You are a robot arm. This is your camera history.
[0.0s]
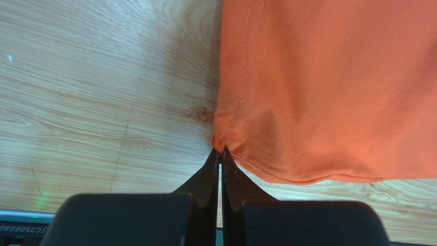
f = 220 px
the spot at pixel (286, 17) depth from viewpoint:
10.7cm
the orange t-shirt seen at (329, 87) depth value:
13.2cm
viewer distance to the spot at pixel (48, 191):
15.2cm
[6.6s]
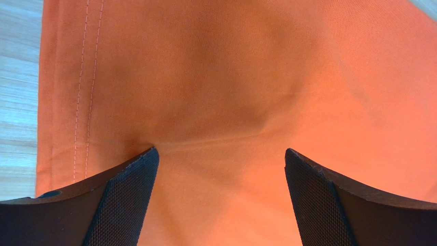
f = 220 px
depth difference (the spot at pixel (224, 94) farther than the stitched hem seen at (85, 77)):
2.8cm
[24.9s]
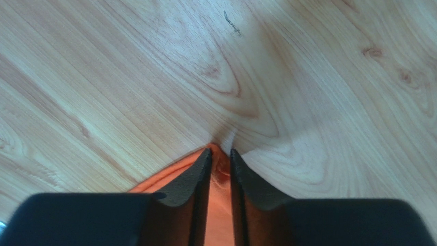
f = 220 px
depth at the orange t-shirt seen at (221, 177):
16.5cm
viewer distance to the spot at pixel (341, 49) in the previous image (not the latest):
16.3cm
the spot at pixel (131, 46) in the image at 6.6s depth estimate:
11.9cm
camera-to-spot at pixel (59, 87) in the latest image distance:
14.9cm
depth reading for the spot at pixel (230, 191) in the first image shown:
7.9cm
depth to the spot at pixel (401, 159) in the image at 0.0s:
17.9cm
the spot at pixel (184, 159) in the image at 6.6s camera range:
15.9cm
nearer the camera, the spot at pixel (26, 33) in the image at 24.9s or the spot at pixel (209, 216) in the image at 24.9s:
The spot at pixel (26, 33) in the image at 24.9s
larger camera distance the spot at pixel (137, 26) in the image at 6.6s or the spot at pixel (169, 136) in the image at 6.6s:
The spot at pixel (169, 136) in the image at 6.6s
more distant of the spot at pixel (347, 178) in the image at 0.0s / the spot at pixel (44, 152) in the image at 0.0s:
The spot at pixel (347, 178) in the image at 0.0s
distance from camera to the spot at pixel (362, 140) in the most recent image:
12.8cm
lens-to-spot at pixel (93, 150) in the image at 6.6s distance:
13.6cm
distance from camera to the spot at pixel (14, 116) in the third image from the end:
11.8cm
